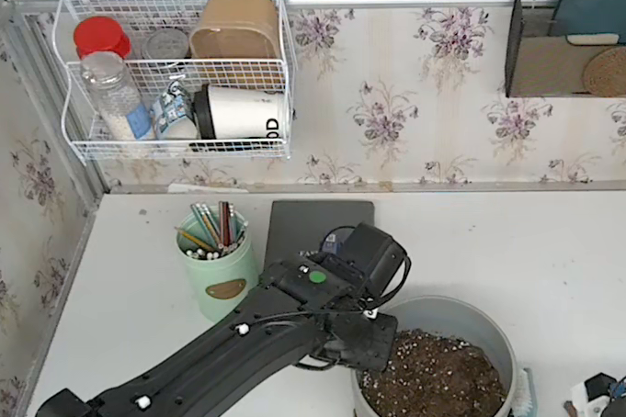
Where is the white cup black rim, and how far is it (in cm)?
(218, 113), 94.9 cm
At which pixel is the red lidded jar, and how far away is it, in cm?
(98, 32), 93.8 cm
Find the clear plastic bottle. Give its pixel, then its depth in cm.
(108, 80), 85.9 cm
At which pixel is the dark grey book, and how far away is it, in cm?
(293, 224), 113.5 cm
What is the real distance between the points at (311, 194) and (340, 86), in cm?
22.3
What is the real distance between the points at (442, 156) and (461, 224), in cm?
13.6
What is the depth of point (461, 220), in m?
1.18
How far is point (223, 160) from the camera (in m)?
1.23
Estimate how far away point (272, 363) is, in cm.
55.1
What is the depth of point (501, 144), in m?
1.22
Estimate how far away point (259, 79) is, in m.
0.96
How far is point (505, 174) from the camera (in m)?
1.26
